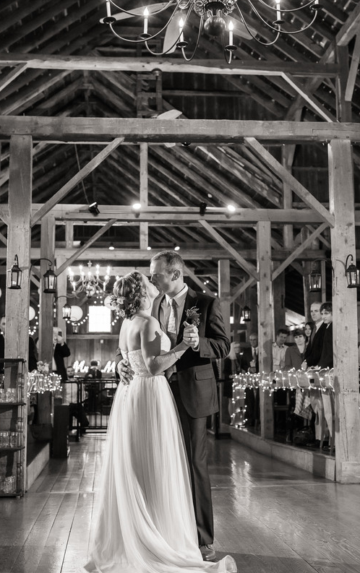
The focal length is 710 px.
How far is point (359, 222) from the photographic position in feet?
39.9

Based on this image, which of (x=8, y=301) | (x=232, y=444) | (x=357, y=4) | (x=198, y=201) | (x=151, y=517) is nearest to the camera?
(x=151, y=517)

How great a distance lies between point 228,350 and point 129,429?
76 centimetres

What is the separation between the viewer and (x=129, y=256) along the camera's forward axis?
1631 centimetres

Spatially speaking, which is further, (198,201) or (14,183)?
(198,201)

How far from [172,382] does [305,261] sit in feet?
39.4

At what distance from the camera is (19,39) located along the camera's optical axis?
1035 cm

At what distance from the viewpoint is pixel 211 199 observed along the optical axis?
661 inches

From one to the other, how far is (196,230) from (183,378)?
14.6 meters

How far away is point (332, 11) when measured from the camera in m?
9.10

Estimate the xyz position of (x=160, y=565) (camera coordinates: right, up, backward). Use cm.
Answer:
(-10, -139, -355)

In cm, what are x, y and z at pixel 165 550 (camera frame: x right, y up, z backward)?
(-8, -135, -361)

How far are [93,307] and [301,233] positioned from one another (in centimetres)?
940

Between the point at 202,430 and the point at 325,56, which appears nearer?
the point at 202,430

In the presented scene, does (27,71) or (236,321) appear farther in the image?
(236,321)

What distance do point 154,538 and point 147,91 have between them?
1139cm

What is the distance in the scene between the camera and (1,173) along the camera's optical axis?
15013 mm

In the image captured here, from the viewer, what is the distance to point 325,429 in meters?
8.55

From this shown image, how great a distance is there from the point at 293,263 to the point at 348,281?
9024mm

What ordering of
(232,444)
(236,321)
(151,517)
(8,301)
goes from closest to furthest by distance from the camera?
(151,517) < (8,301) < (232,444) < (236,321)

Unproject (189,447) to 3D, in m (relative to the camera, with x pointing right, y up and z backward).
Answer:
(0.06, -0.92, -4.05)

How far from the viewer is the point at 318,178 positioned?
14.7 meters

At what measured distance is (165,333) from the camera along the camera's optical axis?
4.09 meters
